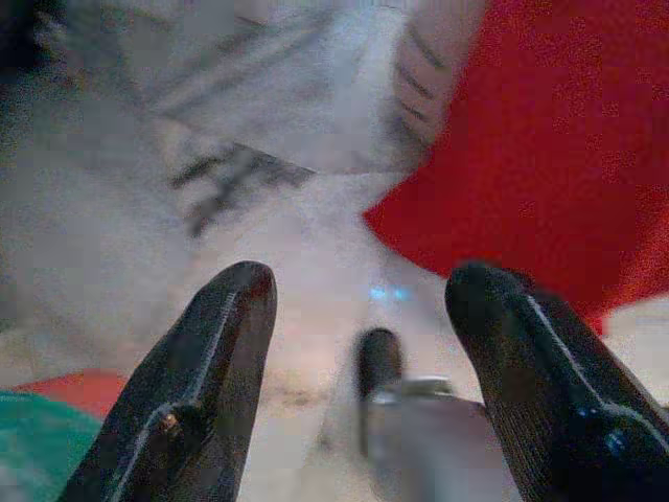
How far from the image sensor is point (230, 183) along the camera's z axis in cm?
64.3

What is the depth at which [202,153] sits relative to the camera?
646 mm

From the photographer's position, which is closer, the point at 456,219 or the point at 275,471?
the point at 456,219

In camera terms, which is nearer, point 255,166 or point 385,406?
point 385,406

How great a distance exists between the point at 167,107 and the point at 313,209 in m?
0.280

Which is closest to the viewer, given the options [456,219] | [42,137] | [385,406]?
[385,406]

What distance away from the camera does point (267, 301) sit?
96mm

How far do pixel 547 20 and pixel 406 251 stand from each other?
35.0cm

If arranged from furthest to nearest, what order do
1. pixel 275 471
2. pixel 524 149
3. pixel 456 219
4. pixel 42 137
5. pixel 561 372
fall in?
pixel 42 137 > pixel 275 471 > pixel 456 219 > pixel 524 149 > pixel 561 372

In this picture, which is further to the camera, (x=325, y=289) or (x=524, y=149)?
(x=325, y=289)

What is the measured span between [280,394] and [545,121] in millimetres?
497

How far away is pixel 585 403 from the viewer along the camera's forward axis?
0.191ft

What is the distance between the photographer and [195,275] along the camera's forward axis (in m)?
0.635

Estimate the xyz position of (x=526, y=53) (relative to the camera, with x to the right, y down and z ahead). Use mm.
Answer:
(140, -147, 315)

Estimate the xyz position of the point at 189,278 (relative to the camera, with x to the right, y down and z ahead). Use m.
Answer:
(-0.226, 0.044, 0.635)

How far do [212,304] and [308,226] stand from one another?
56.7 centimetres

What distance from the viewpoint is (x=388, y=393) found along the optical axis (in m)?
0.314

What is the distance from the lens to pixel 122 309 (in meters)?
0.635

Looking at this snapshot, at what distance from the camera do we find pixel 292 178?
2.110 feet

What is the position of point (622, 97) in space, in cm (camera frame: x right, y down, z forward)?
(20.4, -10.9, 30.3)

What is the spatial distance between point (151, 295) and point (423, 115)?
1.551ft

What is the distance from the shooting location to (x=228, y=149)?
0.646m
